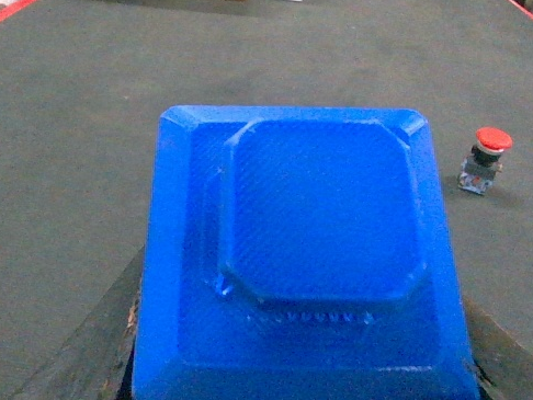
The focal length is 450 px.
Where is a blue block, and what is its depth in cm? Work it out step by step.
Pixel: (299, 278)
Edge pixels: (146, 253), (451, 253)
Span in the image = 451 − 146 = 305 px
Real span ≈ 4.6 cm
Distance from the camera = focal length × real span ÷ span in the image = 450 × 4.6 ÷ 305 = 6.8 cm
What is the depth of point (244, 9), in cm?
110.5
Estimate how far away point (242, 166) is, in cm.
6.7
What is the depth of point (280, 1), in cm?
117.6
